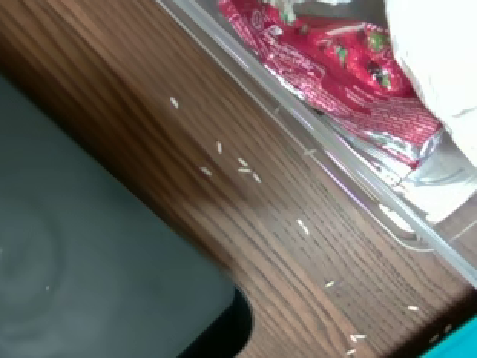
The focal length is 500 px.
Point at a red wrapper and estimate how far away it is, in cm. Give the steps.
Position in the image: (327, 54)
Edges: (307, 100), (363, 22)
Size in the image = sqrt((363 - 307)**2 + (100 - 22)**2) = 96 px
True size ~ 4.7 cm
Depth = focal length * true size / size in the image = 500 * 4.7 / 96 = 24.5 cm
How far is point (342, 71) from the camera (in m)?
0.24
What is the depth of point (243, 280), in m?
0.29
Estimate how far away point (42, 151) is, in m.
0.28
